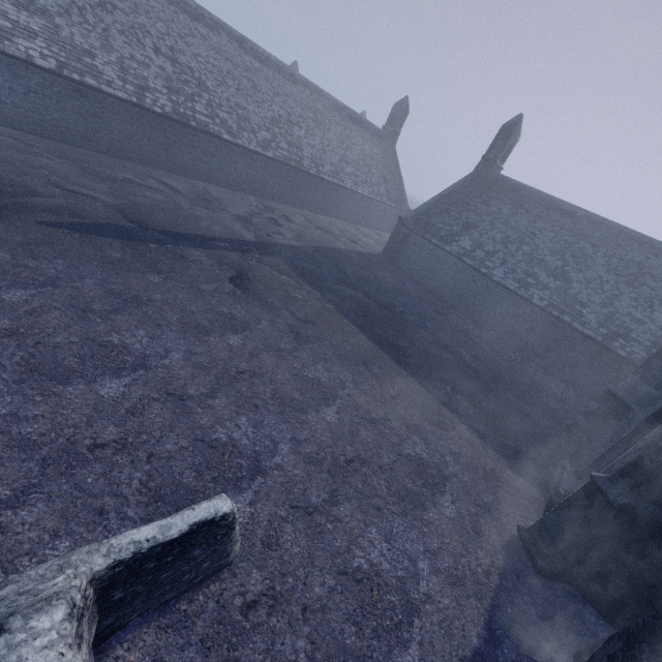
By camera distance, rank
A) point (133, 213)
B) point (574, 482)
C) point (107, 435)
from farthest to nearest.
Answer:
point (133, 213), point (574, 482), point (107, 435)

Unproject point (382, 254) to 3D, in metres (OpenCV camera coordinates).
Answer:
(4.10, -6.09, 26.53)

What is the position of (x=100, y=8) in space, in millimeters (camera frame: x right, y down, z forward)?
(-11744, -16442, 16891)

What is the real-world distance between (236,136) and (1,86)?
11.3m

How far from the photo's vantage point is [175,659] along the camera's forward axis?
376 cm

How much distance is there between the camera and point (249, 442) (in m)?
6.59

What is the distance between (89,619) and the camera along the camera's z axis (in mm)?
2691

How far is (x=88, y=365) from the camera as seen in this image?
6.46 metres

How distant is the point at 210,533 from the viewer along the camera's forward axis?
3.71 metres

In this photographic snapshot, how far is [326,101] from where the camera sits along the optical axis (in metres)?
30.6

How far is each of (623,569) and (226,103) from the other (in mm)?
27996

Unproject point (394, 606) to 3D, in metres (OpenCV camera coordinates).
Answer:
(1.00, 4.35, 5.22)

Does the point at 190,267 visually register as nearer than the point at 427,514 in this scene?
No

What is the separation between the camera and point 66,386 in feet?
19.4

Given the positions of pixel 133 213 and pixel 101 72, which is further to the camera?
pixel 101 72

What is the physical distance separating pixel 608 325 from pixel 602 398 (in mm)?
8492

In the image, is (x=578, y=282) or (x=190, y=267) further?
(x=578, y=282)

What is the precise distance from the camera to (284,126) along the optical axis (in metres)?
25.7

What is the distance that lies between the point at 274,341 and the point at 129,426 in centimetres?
470

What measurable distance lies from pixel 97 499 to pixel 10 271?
6278mm

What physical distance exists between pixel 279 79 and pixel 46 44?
1625 centimetres

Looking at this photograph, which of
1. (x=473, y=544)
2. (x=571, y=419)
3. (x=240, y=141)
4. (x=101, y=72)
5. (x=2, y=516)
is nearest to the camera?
(x=2, y=516)

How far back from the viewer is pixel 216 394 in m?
7.24
